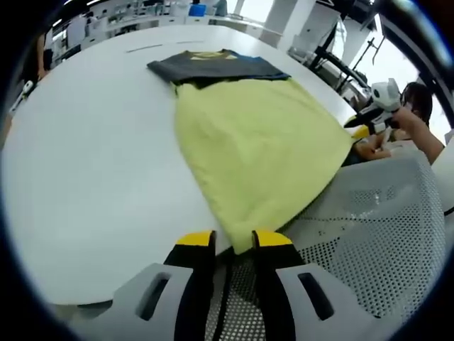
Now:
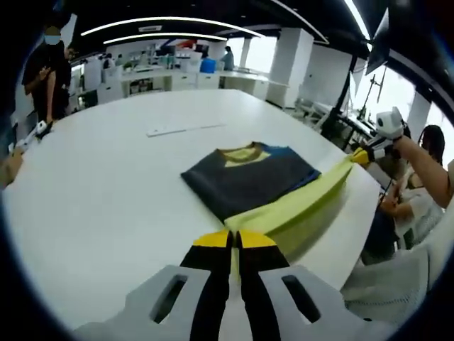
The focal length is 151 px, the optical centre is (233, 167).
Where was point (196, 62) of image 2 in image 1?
[185, 6]
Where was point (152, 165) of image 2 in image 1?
[125, 65]
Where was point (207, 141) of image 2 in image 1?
[180, 49]
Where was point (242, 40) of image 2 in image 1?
out of view
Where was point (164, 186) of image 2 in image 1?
[131, 73]
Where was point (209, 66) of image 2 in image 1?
[199, 10]
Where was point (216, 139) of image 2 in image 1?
[188, 47]
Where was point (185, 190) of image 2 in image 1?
[149, 73]
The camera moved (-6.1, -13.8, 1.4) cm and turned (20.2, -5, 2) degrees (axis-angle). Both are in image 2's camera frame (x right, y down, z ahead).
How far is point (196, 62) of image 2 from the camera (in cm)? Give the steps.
Match in image 1: (185, 6)
Lens distortion: too large to triangulate
Depth ≈ 194.1 cm
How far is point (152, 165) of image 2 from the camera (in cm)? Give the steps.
Match in image 1: (125, 65)
Lens distortion: too large to triangulate
Depth ≈ 31.1 cm
